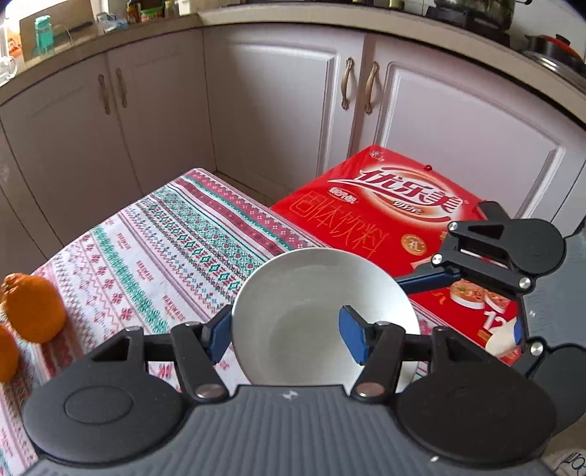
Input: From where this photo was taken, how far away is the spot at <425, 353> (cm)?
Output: 9 cm or so.
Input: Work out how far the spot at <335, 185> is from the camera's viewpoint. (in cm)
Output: Roughly 44 cm.
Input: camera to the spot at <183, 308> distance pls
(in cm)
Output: Its depth is about 27 cm.
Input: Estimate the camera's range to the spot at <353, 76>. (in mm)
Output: I'd say 561 mm.
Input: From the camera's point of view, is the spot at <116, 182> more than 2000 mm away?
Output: Nope.
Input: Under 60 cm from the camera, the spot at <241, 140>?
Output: Nope.
